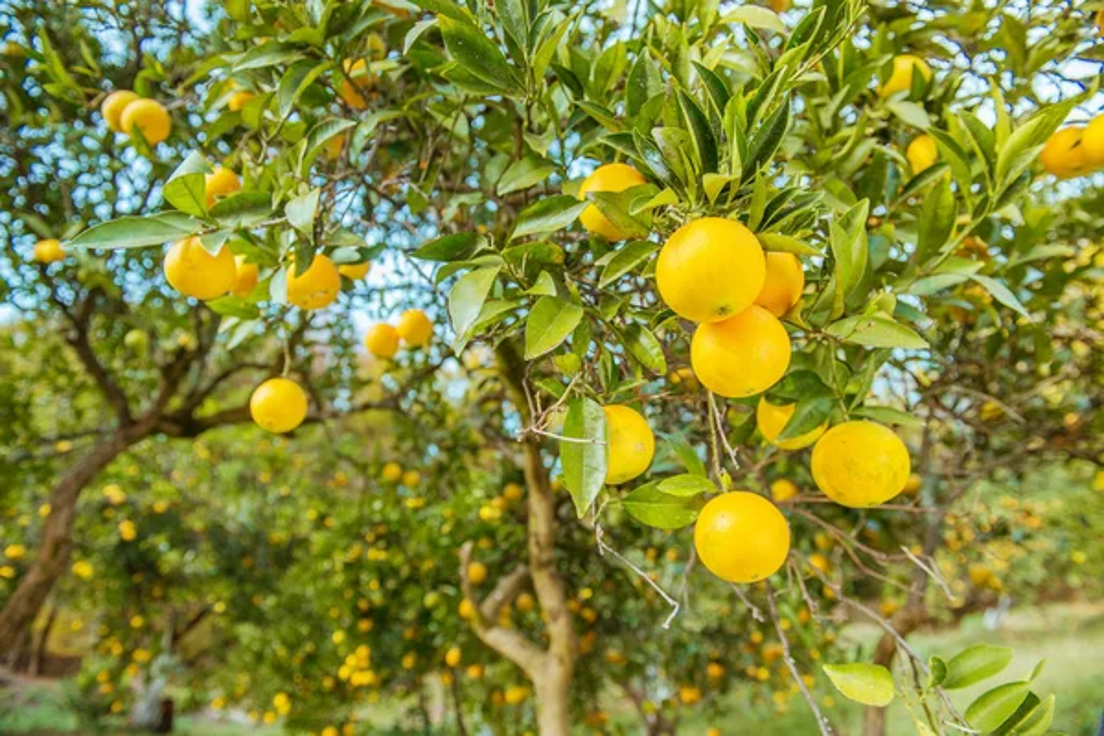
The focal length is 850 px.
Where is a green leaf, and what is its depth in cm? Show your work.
Position in the image: (138, 232)
Endpoints: (69, 241), (201, 223)
Apparent size = √((201 - 69)² + (241 - 223)²) = 133 px
True size ≈ 10.8 cm
Depth = focal length · true size / apparent size = 850 · 10.8 / 133 = 69.0 cm
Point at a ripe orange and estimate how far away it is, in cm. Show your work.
Position in the image: (711, 269)
Endpoints: (659, 289), (762, 249)
Apparent size = √((762 - 659)² + (289 - 249)²) = 110 px
True size ≈ 7.0 cm
Depth = focal length · true size / apparent size = 850 · 7.0 / 110 = 54.1 cm
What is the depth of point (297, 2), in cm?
80.7
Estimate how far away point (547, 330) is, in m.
0.597
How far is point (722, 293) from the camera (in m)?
0.533
